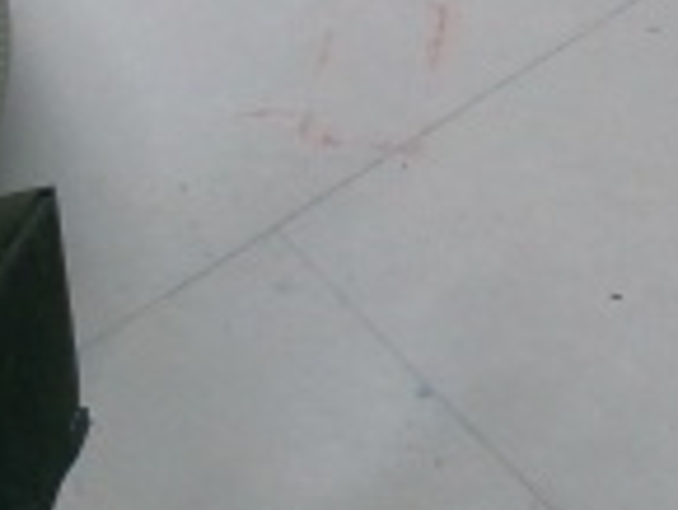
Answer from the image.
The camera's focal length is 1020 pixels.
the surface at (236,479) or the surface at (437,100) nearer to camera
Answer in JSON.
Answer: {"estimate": "surface at (236,479)"}
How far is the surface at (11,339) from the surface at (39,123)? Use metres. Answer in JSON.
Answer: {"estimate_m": 0.117}
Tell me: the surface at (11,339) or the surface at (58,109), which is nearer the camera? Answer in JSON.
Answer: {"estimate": "surface at (11,339)"}
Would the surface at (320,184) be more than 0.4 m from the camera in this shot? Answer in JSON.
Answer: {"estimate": false}
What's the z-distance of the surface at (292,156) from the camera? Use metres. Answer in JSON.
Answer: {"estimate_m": 0.198}
